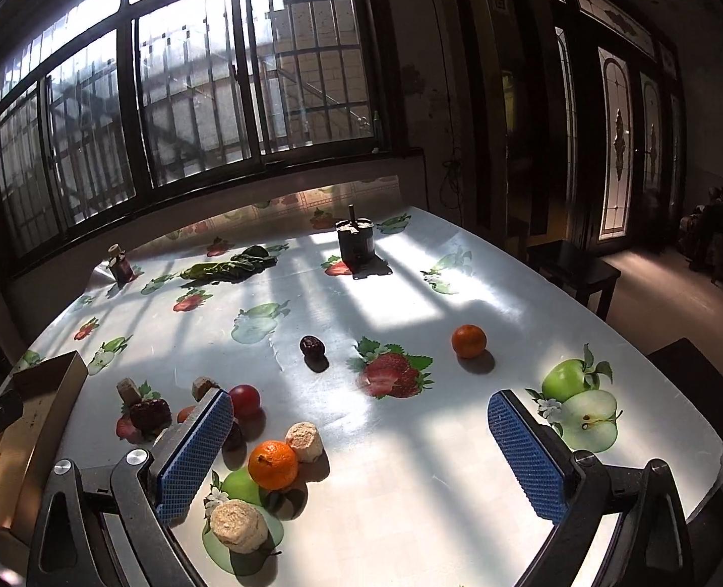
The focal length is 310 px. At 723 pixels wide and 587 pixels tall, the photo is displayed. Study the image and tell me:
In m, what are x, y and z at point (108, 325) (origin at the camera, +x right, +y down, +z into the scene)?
(-0.458, 0.054, 0.421)

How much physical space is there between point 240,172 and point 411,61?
0.962m

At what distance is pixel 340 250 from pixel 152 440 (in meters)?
0.392

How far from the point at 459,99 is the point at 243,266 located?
4.357 ft

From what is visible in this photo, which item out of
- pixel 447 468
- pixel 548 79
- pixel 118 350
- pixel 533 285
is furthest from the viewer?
pixel 548 79

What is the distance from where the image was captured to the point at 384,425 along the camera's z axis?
22.0 cm

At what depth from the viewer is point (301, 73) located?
1.233 meters

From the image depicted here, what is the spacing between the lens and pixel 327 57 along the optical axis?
1.230 m

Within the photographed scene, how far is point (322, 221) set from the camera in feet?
2.354

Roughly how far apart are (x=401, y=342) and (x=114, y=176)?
5.535 feet

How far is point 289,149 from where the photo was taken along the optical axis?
1311 mm

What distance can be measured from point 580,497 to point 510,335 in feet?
0.849

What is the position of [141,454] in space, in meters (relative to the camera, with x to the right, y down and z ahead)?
(-0.060, 0.043, 0.060)

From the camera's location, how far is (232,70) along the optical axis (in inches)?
42.70

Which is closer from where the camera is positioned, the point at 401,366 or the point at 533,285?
the point at 401,366

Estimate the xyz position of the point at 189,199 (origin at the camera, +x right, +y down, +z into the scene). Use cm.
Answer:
(-76.5, -42.2, 118.3)

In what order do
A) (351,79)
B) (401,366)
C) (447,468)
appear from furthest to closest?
(351,79) > (401,366) > (447,468)

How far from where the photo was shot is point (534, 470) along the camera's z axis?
67mm

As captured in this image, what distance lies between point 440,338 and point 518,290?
0.107 meters

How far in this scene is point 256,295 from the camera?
0.440m

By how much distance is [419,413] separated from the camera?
225 millimetres

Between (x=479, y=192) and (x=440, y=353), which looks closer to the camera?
(x=440, y=353)

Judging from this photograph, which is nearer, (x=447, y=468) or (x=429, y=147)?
(x=447, y=468)
